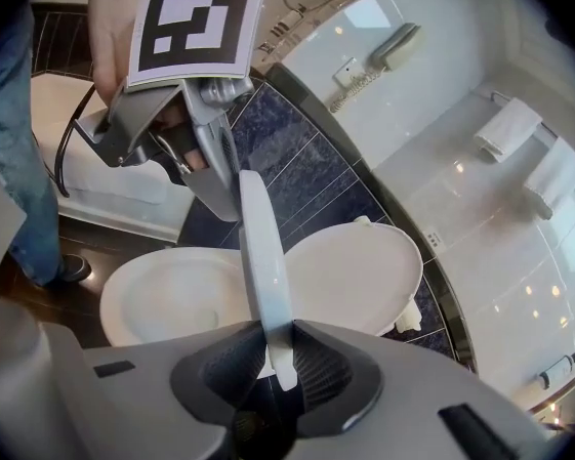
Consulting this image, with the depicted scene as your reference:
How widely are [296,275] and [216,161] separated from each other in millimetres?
446

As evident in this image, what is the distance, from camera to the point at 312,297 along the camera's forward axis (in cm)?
44.1

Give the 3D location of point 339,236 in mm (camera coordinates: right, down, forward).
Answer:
(161, 18, 465)

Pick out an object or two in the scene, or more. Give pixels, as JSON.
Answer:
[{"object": "bowl", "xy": [120, 304]}]

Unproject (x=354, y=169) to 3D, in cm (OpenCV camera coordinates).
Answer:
(29.4, -27.0, 64.4)

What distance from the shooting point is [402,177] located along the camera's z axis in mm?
557

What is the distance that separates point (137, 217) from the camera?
21.65 inches

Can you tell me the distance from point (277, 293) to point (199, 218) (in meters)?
0.683

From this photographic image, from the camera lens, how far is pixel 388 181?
1.957ft

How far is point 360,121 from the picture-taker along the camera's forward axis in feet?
1.534

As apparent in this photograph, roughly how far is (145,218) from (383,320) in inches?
38.75

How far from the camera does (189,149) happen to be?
9.4 centimetres

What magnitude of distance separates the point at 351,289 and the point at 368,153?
0.551 metres

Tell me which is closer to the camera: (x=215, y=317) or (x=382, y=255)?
(x=382, y=255)

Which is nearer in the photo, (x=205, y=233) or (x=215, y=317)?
(x=215, y=317)

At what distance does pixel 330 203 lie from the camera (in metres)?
0.795

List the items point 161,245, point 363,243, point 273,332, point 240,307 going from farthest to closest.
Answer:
1. point 161,245
2. point 240,307
3. point 363,243
4. point 273,332

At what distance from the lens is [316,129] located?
0.468 metres
